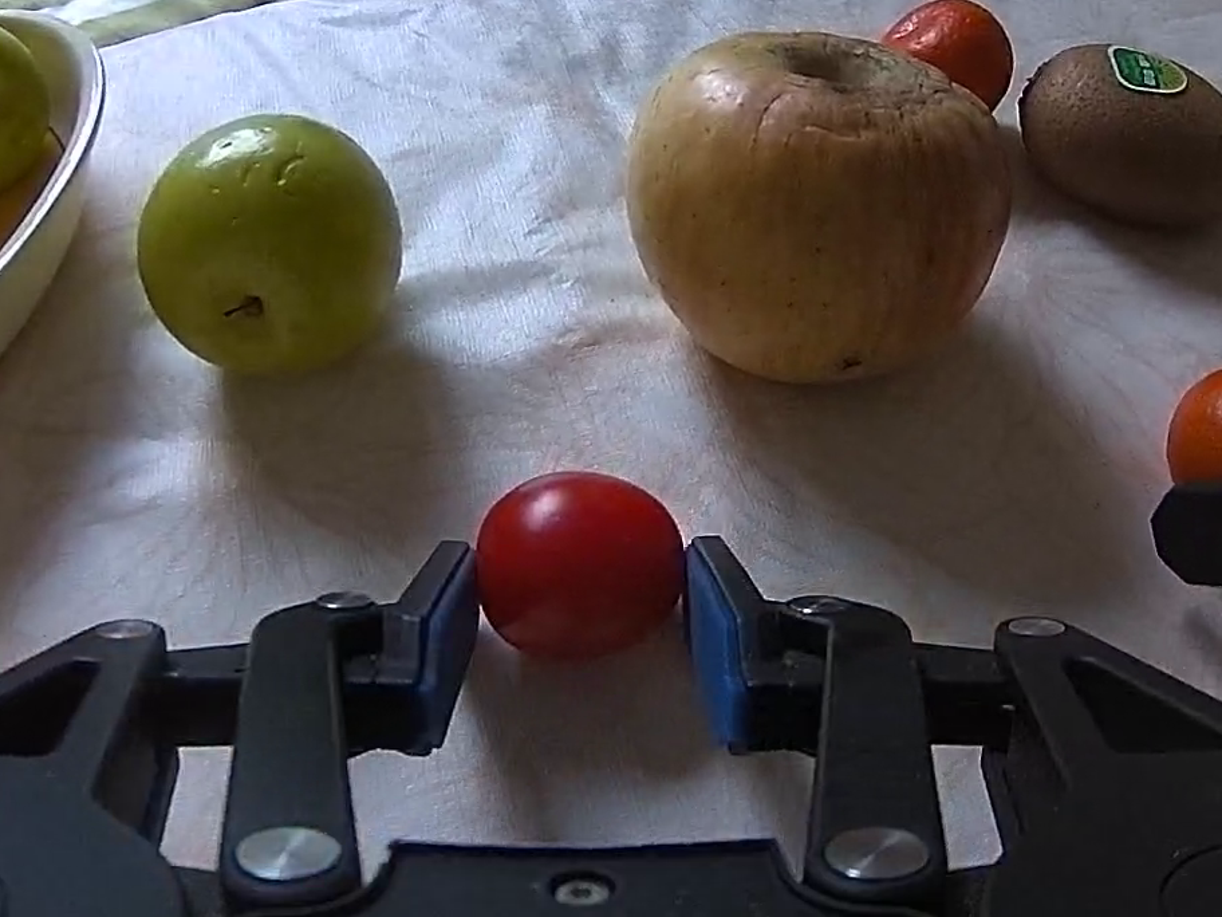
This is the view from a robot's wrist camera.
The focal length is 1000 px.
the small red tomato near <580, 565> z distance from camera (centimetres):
14.2
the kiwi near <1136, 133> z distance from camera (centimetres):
20.7
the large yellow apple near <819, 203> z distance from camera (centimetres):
15.8
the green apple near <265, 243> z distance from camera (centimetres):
17.9
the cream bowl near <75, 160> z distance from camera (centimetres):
20.9
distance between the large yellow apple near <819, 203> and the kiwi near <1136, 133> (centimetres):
10.9
